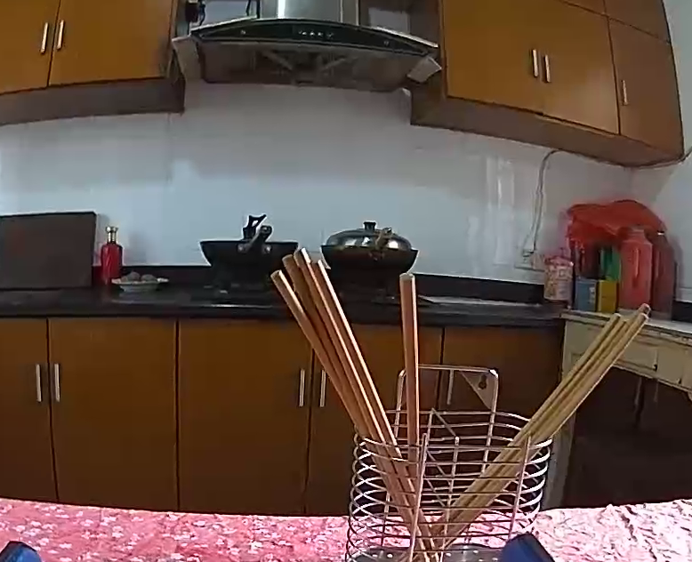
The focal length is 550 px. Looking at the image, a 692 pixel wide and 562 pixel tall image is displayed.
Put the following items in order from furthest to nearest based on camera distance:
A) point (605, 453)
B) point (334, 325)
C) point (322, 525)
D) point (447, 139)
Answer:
point (447, 139)
point (605, 453)
point (322, 525)
point (334, 325)

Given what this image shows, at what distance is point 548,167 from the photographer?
2263 millimetres

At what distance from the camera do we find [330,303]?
329mm

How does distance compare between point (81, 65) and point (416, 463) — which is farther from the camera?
point (81, 65)

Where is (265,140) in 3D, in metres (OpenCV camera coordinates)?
(-0.294, -0.548, 2.054)

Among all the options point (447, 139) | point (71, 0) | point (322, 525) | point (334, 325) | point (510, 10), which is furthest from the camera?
point (447, 139)

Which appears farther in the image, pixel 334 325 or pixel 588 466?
pixel 588 466

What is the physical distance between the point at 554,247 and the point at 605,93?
70.7cm

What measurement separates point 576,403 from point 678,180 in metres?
2.178

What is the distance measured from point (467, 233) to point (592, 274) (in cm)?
56.5

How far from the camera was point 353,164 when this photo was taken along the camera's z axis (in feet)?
6.926

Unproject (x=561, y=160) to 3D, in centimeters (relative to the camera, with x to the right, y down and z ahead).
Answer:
(95.8, -56.1, 227.7)

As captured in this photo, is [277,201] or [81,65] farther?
[277,201]

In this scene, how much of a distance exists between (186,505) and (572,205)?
196.1 centimetres

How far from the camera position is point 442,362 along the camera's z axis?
62.40 inches

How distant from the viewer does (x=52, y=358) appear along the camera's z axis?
1377 millimetres

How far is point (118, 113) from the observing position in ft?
6.344

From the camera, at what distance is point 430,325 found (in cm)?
157.5

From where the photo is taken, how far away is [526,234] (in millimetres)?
2241

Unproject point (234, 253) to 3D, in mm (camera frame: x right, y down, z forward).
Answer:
(-332, -86, 1632)

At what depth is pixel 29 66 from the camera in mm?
1535

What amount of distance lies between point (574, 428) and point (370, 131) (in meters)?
1.316

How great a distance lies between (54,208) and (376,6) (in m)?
1.543
